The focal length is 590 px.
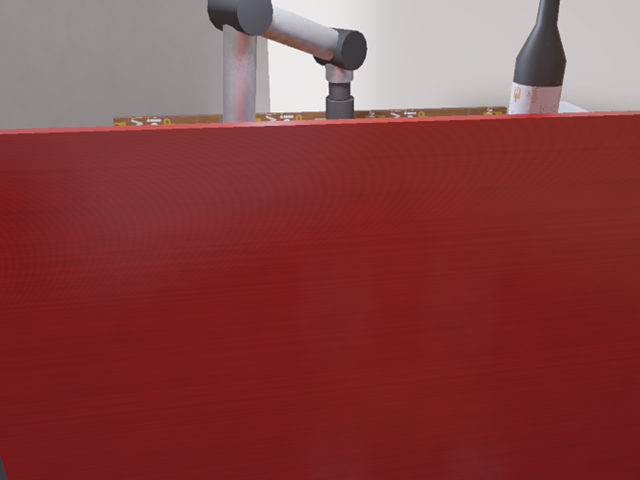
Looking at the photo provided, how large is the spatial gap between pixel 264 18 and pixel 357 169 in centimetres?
59.0

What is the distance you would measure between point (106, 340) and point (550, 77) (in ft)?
2.40

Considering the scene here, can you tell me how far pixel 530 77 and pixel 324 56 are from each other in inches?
21.89

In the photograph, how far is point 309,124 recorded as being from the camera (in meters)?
0.67

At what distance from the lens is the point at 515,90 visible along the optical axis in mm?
917

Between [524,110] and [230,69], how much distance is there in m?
0.57

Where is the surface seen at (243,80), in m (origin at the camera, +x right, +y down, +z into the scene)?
(-0.152, -0.317, 1.179)

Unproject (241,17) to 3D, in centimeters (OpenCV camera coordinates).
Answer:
(-14.6, -41.6, 111.1)

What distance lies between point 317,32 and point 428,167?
675mm

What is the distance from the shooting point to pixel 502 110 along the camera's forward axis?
70.36 inches

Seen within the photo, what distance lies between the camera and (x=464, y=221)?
0.74 metres

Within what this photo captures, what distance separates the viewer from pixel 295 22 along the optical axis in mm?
1218

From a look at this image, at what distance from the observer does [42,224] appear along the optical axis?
2.199ft

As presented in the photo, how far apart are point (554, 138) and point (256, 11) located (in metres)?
0.66

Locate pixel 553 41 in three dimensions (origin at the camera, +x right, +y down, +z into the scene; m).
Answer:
(0.351, -0.298, 0.871)

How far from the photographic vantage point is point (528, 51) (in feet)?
2.90

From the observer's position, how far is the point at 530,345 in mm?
847

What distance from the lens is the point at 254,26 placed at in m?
1.14
